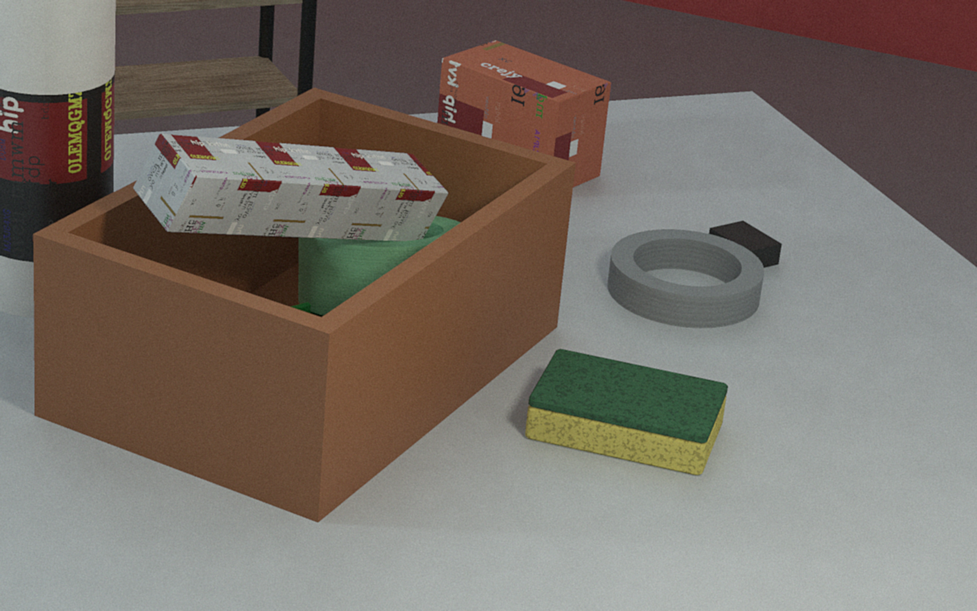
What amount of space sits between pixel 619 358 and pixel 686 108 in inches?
18.49

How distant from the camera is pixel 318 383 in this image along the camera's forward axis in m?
1.21

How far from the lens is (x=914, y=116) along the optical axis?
432.7 cm

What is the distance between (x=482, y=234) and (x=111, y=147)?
26.2cm

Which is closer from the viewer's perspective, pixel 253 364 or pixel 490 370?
pixel 253 364

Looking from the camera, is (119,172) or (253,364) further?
(119,172)

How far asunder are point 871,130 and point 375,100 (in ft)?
3.11

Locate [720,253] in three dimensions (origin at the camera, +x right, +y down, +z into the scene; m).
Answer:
(0.164, -0.037, 1.568)

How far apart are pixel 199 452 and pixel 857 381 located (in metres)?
0.45

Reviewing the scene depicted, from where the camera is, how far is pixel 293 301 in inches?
58.35

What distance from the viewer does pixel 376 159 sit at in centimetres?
137.8

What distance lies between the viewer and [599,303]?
5.005 feet

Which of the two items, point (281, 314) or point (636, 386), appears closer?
point (281, 314)

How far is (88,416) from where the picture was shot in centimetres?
130.4

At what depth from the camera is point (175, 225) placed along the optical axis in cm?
126.1

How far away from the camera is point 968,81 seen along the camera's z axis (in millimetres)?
4533

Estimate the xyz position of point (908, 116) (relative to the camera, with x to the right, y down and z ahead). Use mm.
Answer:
(819, -368, 4324)
